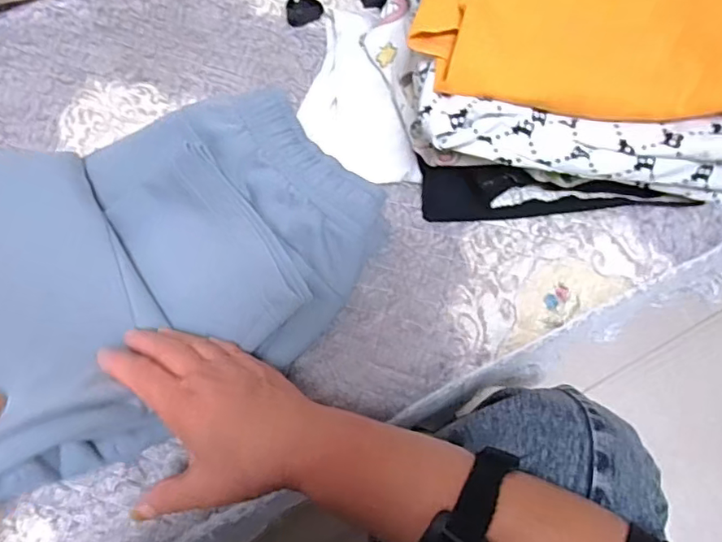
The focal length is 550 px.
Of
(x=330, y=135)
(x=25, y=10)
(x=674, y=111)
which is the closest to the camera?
(x=674, y=111)

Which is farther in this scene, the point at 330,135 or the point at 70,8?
the point at 70,8

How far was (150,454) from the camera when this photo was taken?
0.435 m

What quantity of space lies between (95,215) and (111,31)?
24.8 cm

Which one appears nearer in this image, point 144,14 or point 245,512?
point 245,512

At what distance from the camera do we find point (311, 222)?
1.459ft

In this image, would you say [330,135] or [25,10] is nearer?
[330,135]

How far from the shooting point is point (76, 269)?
43.6 centimetres

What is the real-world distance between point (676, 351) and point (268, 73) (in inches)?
26.93

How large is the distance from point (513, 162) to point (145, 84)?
386 millimetres

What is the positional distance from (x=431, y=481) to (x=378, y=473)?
30 mm

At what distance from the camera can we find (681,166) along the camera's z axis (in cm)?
41.2

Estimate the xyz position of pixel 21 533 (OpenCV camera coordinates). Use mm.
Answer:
(-261, 202, 411)

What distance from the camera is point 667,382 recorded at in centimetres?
83.1

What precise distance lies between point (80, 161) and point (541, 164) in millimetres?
407

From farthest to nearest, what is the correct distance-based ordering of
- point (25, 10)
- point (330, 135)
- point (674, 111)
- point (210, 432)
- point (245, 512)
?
point (25, 10) → point (330, 135) → point (245, 512) → point (674, 111) → point (210, 432)

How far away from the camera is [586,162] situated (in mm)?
409

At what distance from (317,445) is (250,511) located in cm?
18.0

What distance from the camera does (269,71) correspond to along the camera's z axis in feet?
1.864

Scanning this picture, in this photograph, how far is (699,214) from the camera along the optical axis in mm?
488

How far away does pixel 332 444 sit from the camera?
32.2 centimetres

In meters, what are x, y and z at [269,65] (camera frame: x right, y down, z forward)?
(-0.096, -0.214, 0.570)

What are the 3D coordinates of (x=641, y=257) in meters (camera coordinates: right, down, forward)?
(0.239, -0.012, 0.482)
